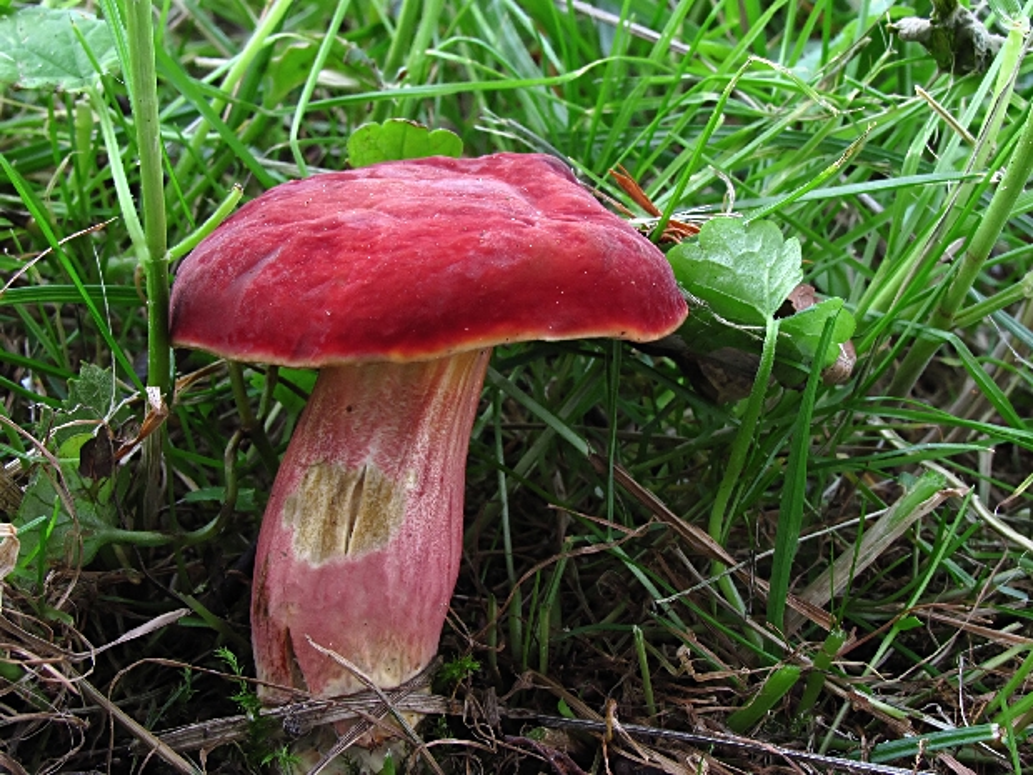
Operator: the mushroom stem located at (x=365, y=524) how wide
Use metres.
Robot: about 0.03 m
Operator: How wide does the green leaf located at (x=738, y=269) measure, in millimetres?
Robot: about 20 mm
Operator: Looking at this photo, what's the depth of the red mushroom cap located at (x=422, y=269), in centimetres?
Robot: about 17 cm
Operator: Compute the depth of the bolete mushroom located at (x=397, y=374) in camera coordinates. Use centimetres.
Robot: about 19 cm
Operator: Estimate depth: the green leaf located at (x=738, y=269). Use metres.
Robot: about 0.20 m
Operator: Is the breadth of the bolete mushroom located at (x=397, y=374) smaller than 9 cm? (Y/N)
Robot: Y
